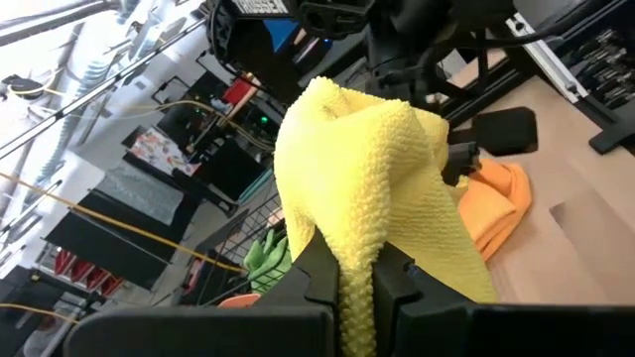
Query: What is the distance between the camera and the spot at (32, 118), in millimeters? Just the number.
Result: 3914
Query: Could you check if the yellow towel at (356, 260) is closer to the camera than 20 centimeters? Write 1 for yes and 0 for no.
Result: 1
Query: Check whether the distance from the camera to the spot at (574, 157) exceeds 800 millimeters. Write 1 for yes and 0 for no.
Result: 0
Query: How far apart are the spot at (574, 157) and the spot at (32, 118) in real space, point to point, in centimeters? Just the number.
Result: 527.2
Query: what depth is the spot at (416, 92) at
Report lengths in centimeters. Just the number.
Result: 25.2
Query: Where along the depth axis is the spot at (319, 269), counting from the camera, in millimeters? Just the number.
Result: 71
